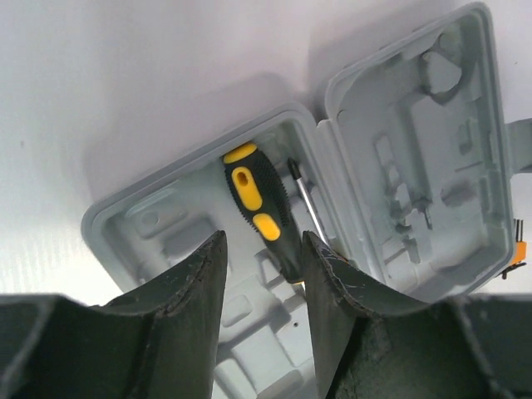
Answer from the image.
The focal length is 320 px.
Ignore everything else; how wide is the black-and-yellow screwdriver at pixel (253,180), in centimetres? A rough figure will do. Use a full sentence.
The estimated width of the black-and-yellow screwdriver at pixel (253,180) is 2 centimetres.
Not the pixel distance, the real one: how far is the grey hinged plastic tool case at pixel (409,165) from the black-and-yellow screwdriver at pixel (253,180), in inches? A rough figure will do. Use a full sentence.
The vector from the grey hinged plastic tool case at pixel (409,165) to the black-and-yellow screwdriver at pixel (253,180) has a length of 5 inches.
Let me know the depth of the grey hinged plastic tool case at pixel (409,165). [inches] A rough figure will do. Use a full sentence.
The grey hinged plastic tool case at pixel (409,165) lies at roughly 9 inches from the camera.
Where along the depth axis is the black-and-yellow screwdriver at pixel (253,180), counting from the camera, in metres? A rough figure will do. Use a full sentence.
The distance between the lens and the black-and-yellow screwdriver at pixel (253,180) is 0.16 metres.
